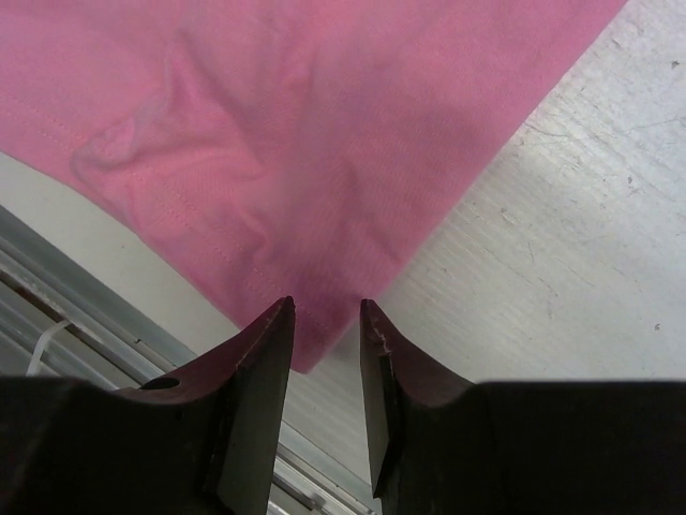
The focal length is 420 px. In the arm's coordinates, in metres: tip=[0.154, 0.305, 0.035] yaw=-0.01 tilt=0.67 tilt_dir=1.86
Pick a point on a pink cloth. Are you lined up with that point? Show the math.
Pink cloth: pixel (282, 144)
Going straight down, the gripper lands at: (335, 298)
Error right in the image ≈ -0.019 m
Error up in the image ≈ 0.058 m
Image right, in the arm's axes = (cos(yaw), sin(yaw)) = (cos(-0.01), sin(-0.01)) = (1.000, -0.010)
Image up, in the arm's axes = (-sin(yaw), cos(yaw)) = (0.010, 1.000)
Move = error right × image right + error up × image up = -0.019 × (1.000, -0.010) + 0.058 × (0.010, 1.000) = (-0.018, 0.058) m
Target = tip + move = (0.154, 0.305) + (-0.018, 0.058) = (0.136, 0.363) m
Distance to move = √((-0.018)² + 0.058²) = 0.061 m
Lined up (within 0.02 m)? 0.061 ≥ 0.02, so no
